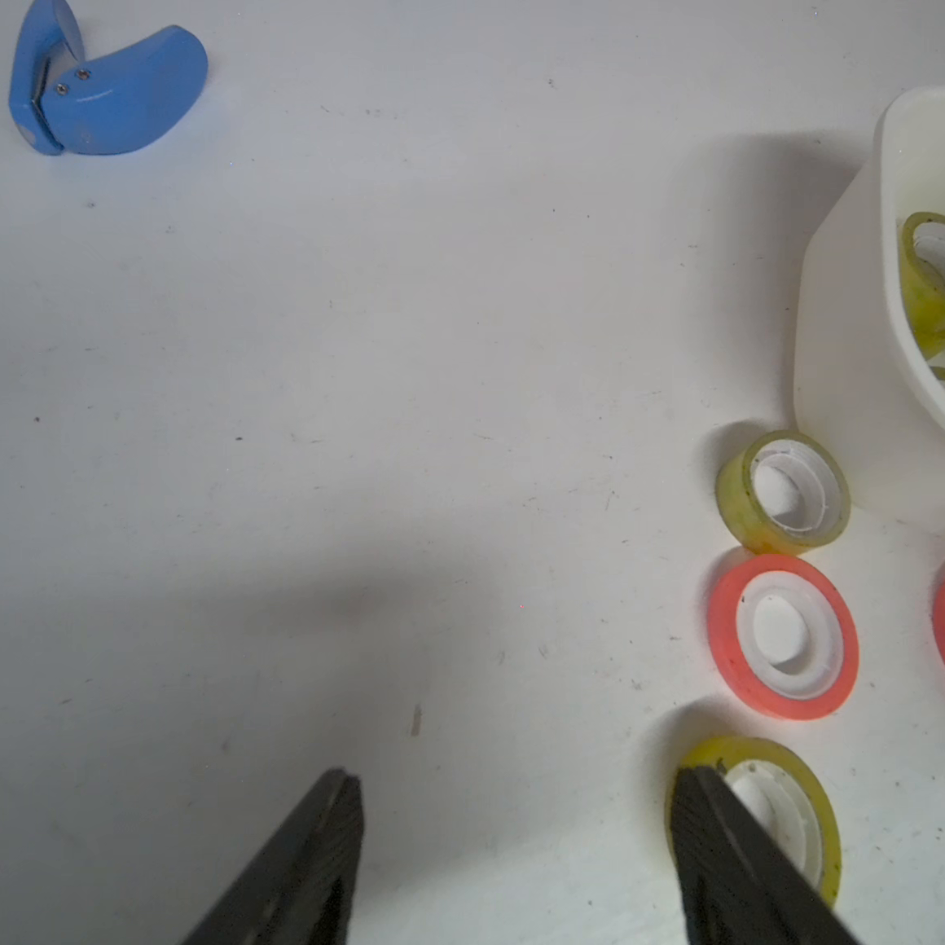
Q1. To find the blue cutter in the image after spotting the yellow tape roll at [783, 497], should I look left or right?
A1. left

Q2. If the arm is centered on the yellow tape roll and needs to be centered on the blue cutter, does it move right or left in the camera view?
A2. left

